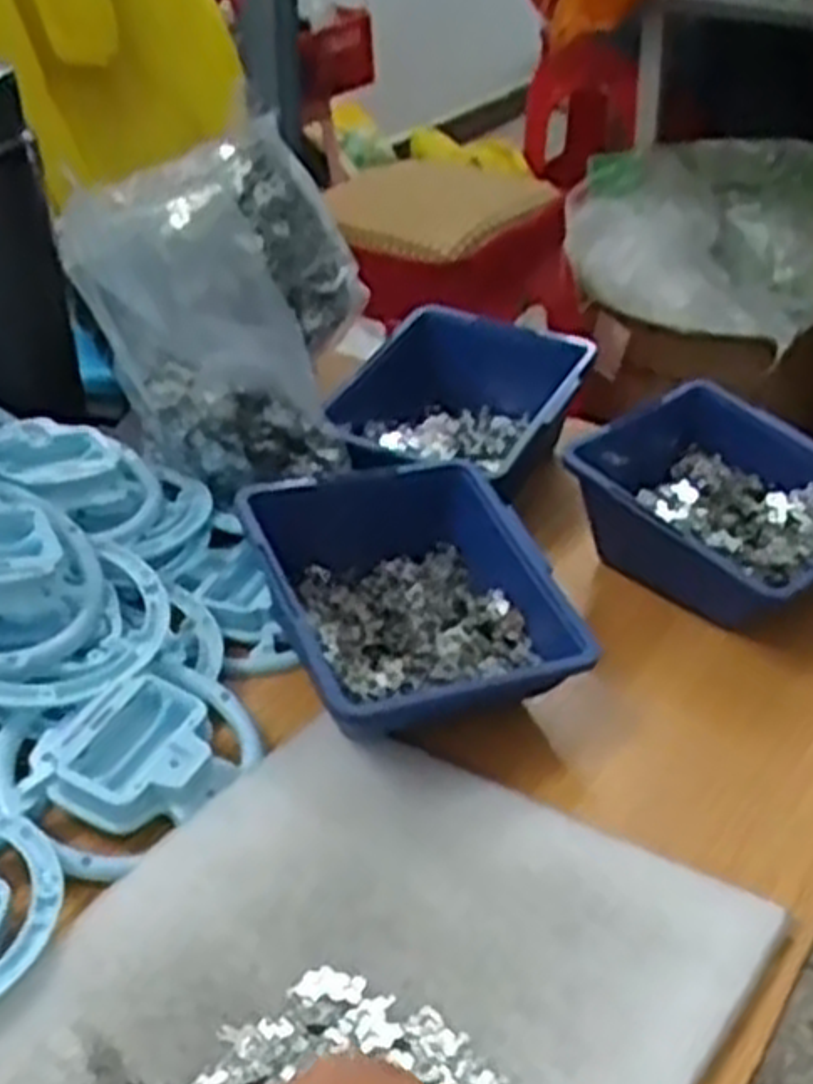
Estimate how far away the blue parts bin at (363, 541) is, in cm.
54.9
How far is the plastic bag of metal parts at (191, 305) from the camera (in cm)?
66.9
